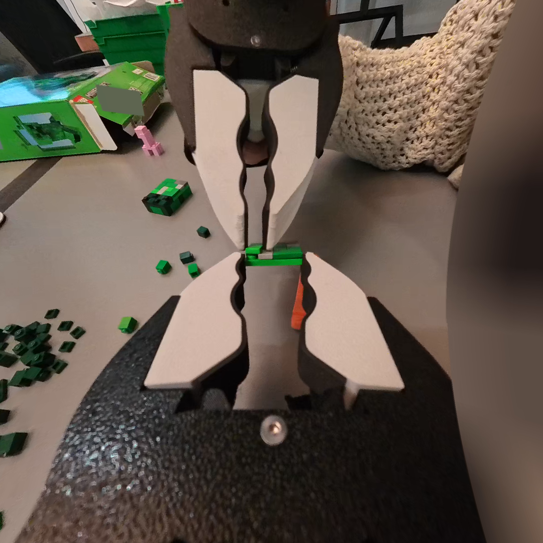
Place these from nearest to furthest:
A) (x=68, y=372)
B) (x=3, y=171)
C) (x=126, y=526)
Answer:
(x=126, y=526)
(x=68, y=372)
(x=3, y=171)

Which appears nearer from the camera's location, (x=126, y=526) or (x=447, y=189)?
(x=126, y=526)

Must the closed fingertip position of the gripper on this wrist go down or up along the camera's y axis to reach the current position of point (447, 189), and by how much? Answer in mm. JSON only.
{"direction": "up", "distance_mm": 80}

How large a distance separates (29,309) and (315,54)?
0.972 ft

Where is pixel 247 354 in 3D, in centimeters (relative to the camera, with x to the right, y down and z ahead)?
(-0.8, 2.7, 7.5)

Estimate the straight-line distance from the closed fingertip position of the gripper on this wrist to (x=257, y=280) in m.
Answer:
0.06

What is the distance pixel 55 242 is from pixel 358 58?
14.24 inches

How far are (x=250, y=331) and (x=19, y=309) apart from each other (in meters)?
0.21

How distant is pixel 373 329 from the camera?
79mm

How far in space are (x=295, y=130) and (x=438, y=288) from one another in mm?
159

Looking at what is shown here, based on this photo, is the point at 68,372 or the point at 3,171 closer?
the point at 68,372

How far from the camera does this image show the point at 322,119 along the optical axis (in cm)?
12.1

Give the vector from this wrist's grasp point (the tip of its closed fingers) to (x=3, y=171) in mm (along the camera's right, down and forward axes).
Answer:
(-455, -161, 243)

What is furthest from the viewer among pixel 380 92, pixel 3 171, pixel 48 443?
pixel 3 171

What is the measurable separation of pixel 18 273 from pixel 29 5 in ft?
4.96

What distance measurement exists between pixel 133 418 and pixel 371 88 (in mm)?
288

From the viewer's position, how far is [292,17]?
0.381ft

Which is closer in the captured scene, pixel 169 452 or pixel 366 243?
pixel 169 452

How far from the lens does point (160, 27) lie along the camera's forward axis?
0.49m

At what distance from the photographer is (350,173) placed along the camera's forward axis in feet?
0.94

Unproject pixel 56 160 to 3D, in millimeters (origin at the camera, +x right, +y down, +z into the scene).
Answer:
(-370, -191, 392)

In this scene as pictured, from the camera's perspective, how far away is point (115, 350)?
0.17 metres

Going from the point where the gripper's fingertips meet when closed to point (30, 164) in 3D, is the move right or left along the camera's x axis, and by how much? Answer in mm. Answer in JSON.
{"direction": "left", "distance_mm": 416}

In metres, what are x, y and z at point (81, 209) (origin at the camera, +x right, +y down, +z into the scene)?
(-0.246, -0.080, 0.295)

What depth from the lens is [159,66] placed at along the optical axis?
54.8cm

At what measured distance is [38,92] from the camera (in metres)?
0.37

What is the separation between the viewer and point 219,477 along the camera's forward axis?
4.3 cm
